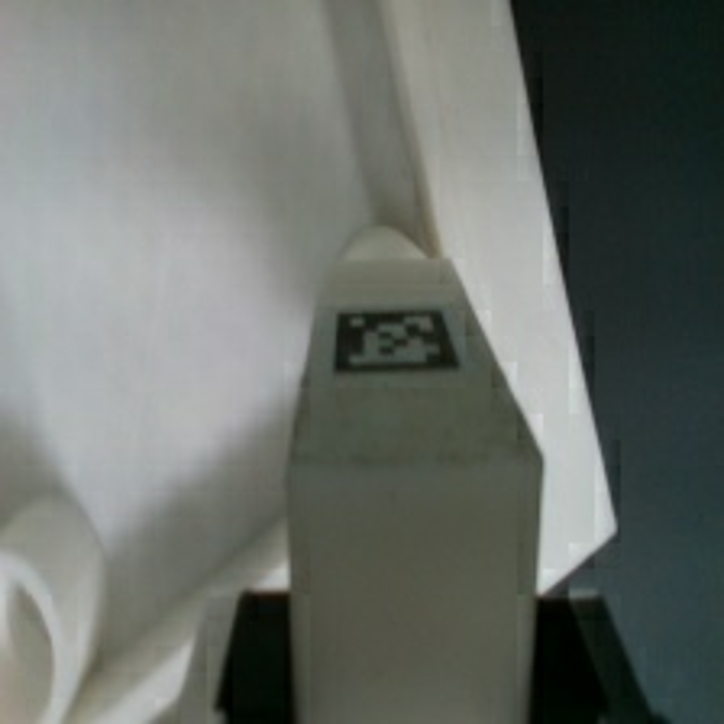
(1) How far away does the spot at pixel (547, 231) sit from the point where this was shot? (in centimetres) Round it. Say it as you would aloud.
Solution: Thirteen centimetres.
(2) How far away does the spot at pixel (363, 59) sit from the point where this was shot? (in centimetres) Round it. Say it as you would aloud.
Solution: Fifteen centimetres.
(3) How far away does the spot at pixel (247, 282) sit from the point where this was shot? (in centimetres) Round it. Say it as you would aloud.
Solution: Fifteen centimetres.
(4) How far away does the spot at pixel (425, 72) sit from the point where this was shot? (in centimetres) Round it. Say it as you would aloud.
Solution: Thirteen centimetres.
(5) How far away does the spot at pixel (214, 554) sit from the point where this was shot? (in centimetres) Round it. Say it as you would aloud.
Solution: Sixteen centimetres.
